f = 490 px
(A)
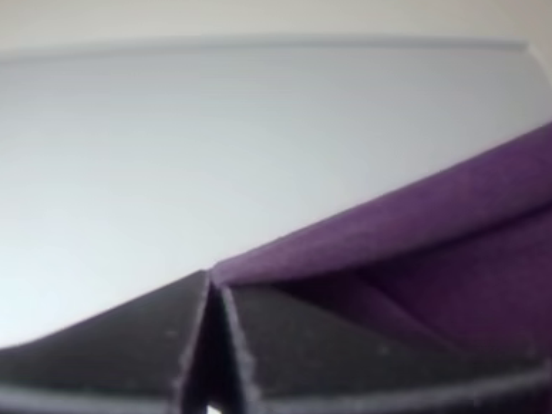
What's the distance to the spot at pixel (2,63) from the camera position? 90.7 cm
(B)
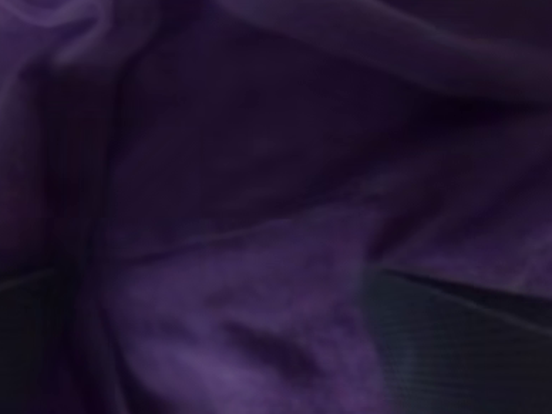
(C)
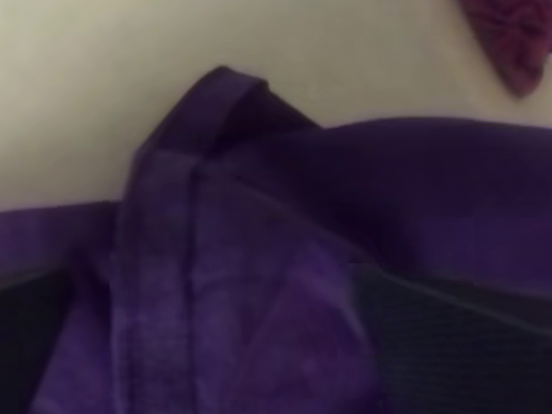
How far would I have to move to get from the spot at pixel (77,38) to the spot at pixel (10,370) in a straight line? 14.7 cm
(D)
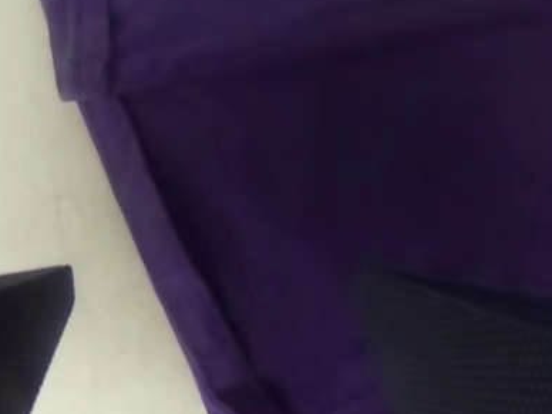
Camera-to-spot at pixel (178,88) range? 20.3 cm
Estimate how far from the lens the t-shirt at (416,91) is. 23.4 cm
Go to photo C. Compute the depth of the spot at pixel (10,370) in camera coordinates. 7.7 cm
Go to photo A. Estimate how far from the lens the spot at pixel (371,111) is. 104.1 cm
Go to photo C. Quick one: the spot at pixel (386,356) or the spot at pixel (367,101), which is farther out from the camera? the spot at pixel (367,101)
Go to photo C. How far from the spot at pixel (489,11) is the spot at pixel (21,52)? 33.2 cm
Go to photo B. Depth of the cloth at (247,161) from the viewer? 12.2 cm
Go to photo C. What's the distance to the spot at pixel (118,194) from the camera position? 17.4 cm
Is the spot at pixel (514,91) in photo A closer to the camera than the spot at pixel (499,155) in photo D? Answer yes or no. no
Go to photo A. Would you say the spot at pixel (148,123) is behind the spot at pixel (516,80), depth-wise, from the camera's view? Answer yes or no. no
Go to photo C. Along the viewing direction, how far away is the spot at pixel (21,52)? 16.5 cm
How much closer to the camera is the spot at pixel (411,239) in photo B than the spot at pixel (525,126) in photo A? 99.6 cm
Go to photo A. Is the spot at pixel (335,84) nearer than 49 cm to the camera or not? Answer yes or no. no
